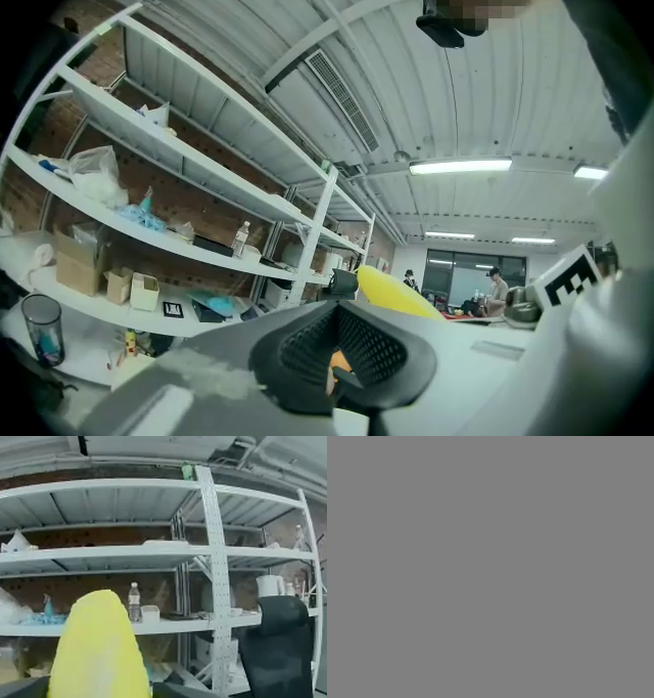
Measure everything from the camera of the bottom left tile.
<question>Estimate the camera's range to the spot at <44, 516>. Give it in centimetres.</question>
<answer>122.8 centimetres</answer>
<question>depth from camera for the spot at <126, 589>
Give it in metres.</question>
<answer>1.510 metres</answer>
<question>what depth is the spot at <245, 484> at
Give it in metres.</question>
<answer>2.124 metres</answer>
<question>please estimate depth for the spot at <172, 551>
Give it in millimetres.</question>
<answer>999 millimetres</answer>
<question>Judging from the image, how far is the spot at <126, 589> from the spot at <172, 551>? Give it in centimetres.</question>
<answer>68.0 centimetres</answer>
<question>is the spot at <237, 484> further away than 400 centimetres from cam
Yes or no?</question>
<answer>no</answer>
